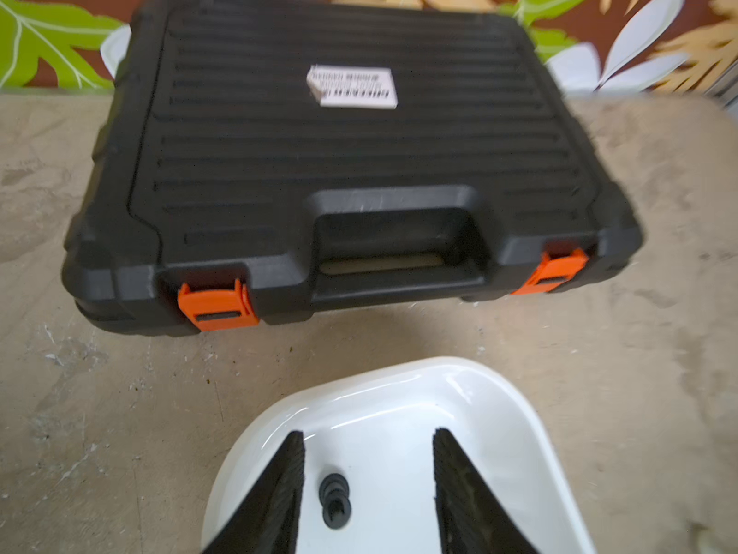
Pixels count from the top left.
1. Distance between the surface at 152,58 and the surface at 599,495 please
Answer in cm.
42.4 centimetres.
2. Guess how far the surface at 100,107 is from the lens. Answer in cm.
30.0 centimetres.
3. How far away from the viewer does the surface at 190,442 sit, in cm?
19.7 centimetres.
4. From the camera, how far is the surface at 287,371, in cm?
22.0 centimetres.
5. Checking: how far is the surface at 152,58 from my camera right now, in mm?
224 millimetres.
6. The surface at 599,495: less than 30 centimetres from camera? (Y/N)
Y.
